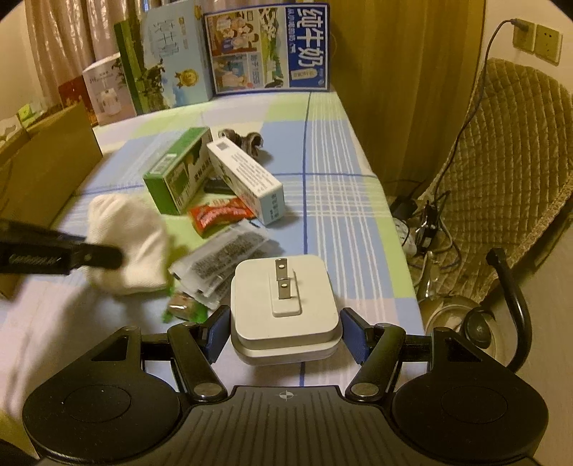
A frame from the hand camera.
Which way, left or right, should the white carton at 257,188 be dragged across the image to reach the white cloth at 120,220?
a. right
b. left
b
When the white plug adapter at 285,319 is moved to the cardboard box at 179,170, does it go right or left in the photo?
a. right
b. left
b
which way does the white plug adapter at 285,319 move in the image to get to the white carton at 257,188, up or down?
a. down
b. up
b
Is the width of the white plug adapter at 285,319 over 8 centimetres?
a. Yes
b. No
b
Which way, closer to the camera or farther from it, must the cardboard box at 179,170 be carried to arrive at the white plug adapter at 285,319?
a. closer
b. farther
a
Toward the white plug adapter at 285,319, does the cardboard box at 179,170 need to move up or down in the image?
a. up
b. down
b
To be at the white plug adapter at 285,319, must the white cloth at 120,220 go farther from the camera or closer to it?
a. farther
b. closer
b
